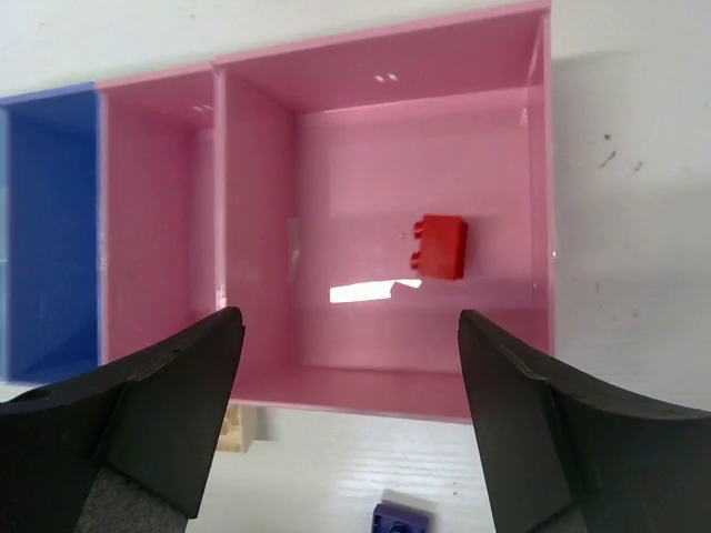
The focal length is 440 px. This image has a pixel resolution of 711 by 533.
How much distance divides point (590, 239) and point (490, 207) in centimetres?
5.4

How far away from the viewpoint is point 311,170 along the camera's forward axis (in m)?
0.270

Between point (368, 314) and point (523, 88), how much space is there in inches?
6.02

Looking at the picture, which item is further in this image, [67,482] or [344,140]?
[344,140]

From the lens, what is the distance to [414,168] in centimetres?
25.2

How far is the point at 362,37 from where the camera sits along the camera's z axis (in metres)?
0.186

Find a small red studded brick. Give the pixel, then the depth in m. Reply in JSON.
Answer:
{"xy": [441, 247], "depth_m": 0.217}

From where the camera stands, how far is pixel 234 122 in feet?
0.710

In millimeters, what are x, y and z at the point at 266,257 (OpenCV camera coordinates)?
(-56, -4, 244)

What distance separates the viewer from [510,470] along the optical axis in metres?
0.095

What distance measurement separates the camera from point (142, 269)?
0.254 meters

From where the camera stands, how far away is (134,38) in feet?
1.028

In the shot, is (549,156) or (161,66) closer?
(549,156)

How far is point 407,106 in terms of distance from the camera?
253 mm

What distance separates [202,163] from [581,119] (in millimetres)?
233

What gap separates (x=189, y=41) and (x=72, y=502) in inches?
12.22

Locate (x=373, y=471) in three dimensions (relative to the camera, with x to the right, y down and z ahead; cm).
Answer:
(0.5, 12.6, 26.2)

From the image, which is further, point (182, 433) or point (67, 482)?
point (182, 433)
